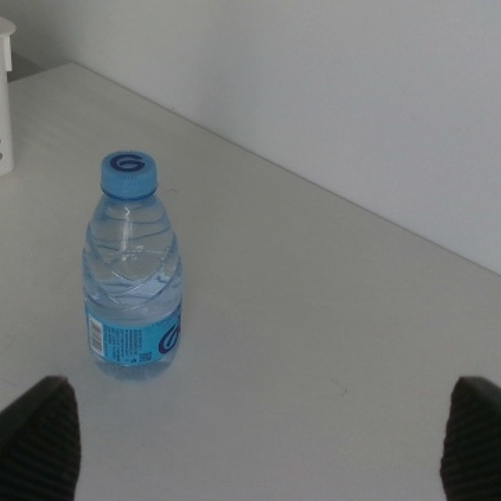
Do you need to move left to be aligned with the bottle?
1. No 2. Yes
-> 2
What's the camera depth reading for the bottle?
1. 21.7 inches 2. 14.3 inches
-> 2
